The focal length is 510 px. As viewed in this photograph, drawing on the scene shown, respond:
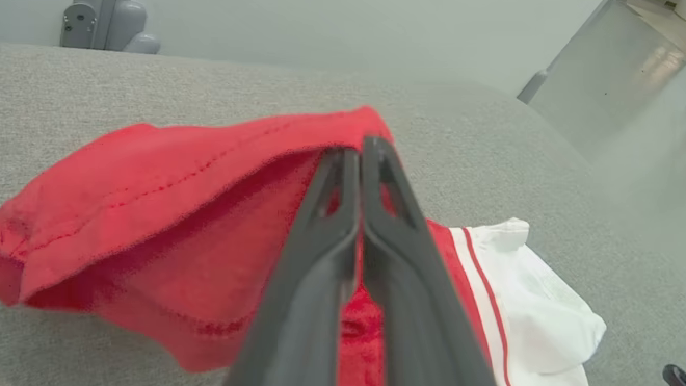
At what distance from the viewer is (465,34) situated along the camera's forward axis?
0.98 m

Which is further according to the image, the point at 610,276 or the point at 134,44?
the point at 134,44

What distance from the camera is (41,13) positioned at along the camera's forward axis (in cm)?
58.8

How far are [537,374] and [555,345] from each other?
19 millimetres

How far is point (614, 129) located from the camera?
2.10 m

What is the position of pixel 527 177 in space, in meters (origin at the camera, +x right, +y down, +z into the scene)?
(0.184, -0.016, 0.510)

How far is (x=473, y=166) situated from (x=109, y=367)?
34.6 cm

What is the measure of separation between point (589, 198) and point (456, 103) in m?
0.17

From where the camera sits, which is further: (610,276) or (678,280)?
(678,280)

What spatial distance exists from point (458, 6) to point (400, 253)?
3.045ft

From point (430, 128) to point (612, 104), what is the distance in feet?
7.20

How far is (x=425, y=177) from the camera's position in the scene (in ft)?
1.39

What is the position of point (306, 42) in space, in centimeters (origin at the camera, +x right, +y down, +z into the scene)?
(-6.1, -25.1, 82.5)

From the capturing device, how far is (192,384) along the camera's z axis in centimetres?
23.6

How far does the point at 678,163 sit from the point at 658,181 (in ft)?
1.02

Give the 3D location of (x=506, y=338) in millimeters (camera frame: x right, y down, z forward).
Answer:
(92, 81, 298)

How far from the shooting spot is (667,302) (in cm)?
47.9

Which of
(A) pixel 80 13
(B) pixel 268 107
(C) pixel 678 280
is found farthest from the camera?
(A) pixel 80 13

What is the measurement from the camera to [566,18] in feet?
3.57

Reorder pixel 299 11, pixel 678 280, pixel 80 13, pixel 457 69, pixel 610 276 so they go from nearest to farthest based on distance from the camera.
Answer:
1. pixel 610 276
2. pixel 678 280
3. pixel 80 13
4. pixel 299 11
5. pixel 457 69

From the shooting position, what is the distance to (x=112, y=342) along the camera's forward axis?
231 millimetres

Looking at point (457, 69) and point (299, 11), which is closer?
point (299, 11)

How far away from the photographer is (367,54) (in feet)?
2.98
